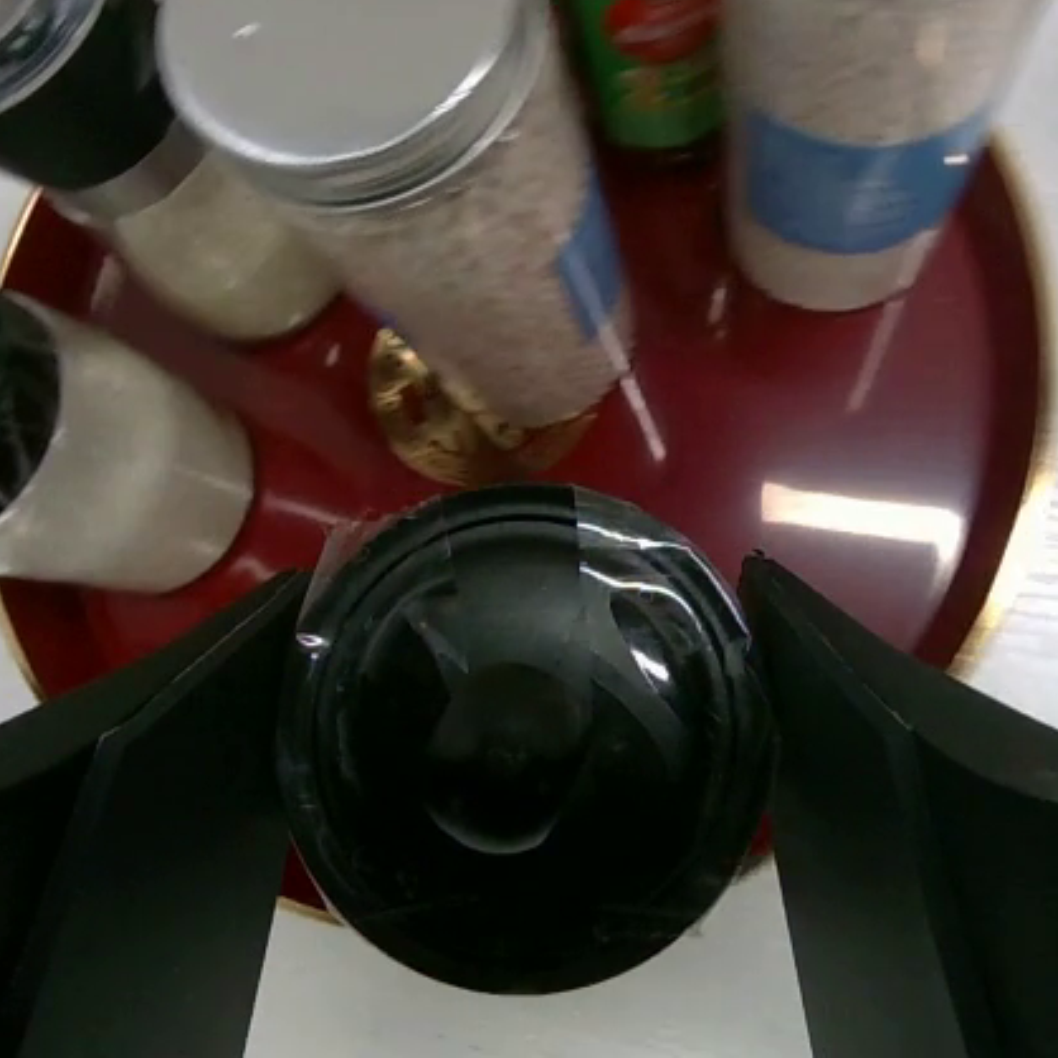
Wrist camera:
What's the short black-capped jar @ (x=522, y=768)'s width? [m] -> 0.057 m.
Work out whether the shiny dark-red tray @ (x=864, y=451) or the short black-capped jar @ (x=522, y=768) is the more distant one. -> The shiny dark-red tray.
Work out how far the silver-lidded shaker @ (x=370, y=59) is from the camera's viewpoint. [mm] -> 144 mm.
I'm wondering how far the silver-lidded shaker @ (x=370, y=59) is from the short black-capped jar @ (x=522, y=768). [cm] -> 10.1 cm.
